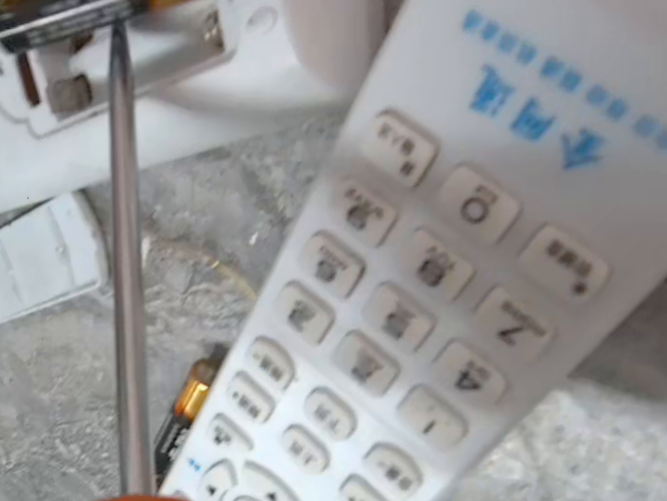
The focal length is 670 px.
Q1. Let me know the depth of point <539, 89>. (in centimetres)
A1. 10.2 centimetres

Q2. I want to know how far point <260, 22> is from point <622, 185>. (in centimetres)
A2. 5.7 centimetres

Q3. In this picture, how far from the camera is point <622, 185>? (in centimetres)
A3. 10.1 centimetres

